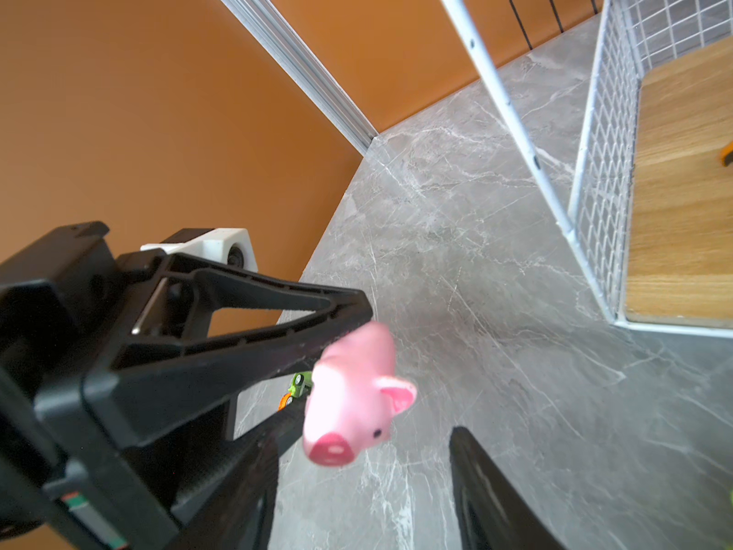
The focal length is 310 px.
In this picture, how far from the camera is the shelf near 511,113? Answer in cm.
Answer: 9.6
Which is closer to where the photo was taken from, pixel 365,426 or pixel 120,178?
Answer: pixel 365,426
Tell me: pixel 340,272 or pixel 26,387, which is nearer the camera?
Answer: pixel 26,387
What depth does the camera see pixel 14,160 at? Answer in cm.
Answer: 35.4
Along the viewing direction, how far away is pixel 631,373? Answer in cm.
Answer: 16.0
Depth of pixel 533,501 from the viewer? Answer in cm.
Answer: 16.2
